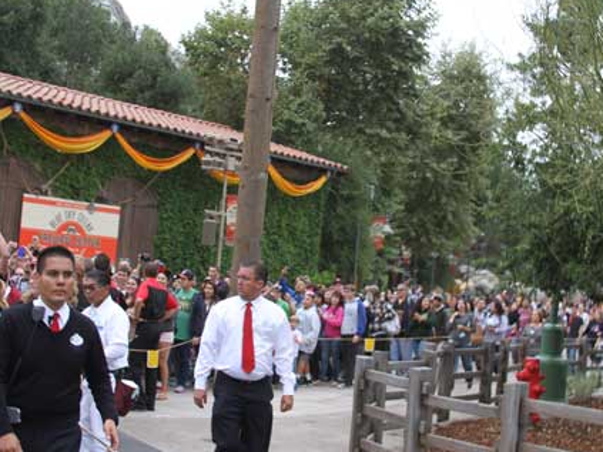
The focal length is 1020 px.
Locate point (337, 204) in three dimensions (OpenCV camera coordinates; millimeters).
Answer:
(1184, -710, 33888)

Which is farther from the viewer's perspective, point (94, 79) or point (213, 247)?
point (94, 79)

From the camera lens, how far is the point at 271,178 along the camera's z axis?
27.7 meters

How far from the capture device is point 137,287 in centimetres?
1557

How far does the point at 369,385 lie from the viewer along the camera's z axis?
35.0 feet

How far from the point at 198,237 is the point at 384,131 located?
11.4 metres

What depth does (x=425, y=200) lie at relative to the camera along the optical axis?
4311 cm

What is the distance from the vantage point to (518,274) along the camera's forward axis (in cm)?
1578

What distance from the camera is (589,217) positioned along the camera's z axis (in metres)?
12.7

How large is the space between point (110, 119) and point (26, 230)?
336 cm

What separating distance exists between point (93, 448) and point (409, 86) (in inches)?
1162

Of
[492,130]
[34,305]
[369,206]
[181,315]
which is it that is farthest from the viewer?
[369,206]

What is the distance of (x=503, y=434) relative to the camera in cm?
836

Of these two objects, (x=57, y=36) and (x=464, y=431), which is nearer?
(x=464, y=431)

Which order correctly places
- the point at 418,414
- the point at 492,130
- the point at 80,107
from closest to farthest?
1. the point at 418,414
2. the point at 492,130
3. the point at 80,107

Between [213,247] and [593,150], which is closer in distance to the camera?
[593,150]

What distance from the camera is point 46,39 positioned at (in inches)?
1722

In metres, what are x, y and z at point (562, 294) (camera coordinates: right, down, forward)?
(4.04, 1.06, 15.69)

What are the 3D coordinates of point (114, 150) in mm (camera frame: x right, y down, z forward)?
(-4527, -1833, 25002)

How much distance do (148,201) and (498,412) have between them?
18247 millimetres

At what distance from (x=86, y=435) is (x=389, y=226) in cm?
3601

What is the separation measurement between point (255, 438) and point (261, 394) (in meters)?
0.33

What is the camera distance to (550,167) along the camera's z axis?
12011 mm
